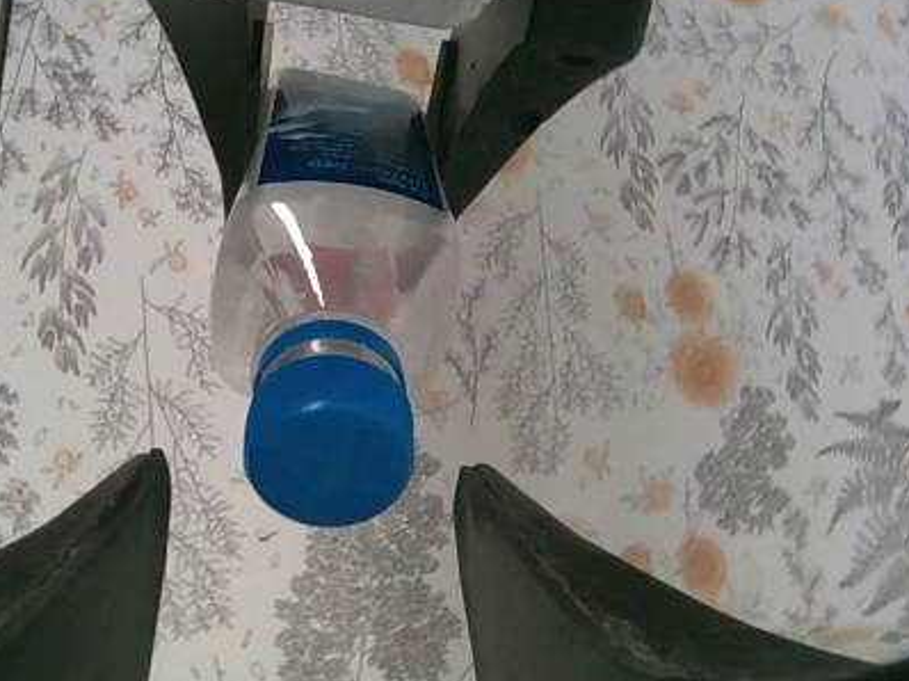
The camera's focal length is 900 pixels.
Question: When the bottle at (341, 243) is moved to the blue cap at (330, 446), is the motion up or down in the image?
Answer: down

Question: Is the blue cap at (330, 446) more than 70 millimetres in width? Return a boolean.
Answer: false

